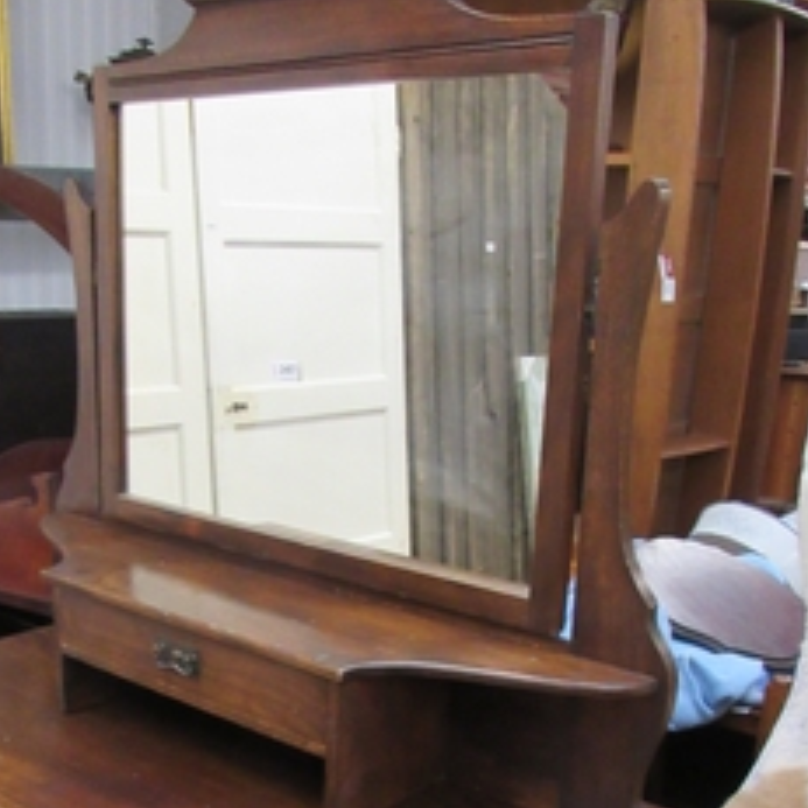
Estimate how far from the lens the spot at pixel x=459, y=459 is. 164 centimeters
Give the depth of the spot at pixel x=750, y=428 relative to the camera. 312 centimeters
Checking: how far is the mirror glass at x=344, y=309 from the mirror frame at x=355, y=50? 27 centimeters
